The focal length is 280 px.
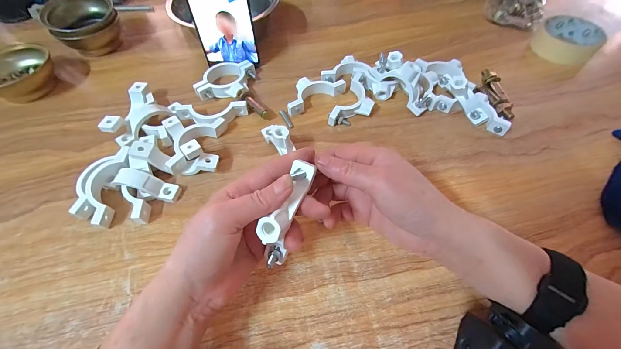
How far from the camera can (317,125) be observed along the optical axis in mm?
363

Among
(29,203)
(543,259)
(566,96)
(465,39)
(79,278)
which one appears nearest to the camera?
(543,259)

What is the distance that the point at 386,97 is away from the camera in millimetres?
380

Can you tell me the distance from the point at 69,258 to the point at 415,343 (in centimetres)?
32.9

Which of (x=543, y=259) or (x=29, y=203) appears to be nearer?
(x=543, y=259)

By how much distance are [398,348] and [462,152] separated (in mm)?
227

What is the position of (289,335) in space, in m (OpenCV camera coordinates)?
(-0.017, 0.135, 0.234)

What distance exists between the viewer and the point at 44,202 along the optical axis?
1.018ft

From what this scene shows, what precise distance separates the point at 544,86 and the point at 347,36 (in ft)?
1.00

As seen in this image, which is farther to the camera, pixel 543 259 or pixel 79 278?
pixel 79 278

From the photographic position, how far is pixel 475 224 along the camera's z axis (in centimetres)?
19.7

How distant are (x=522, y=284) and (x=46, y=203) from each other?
0.45m

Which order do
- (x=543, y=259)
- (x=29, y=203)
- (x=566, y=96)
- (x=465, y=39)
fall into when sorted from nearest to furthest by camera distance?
(x=543, y=259) < (x=29, y=203) < (x=566, y=96) < (x=465, y=39)

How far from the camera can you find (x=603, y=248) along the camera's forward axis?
0.27m

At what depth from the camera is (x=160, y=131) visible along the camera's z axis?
0.34 meters

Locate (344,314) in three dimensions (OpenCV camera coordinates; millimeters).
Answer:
(30, 121, 241)

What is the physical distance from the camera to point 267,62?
1.447ft

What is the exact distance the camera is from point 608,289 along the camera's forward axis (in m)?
0.18

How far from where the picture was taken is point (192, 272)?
176 millimetres

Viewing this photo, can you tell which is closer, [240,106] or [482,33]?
[240,106]

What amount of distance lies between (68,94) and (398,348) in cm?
53.7

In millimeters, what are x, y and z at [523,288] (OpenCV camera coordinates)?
(144, 77, 189)

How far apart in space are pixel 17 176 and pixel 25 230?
8.3 cm
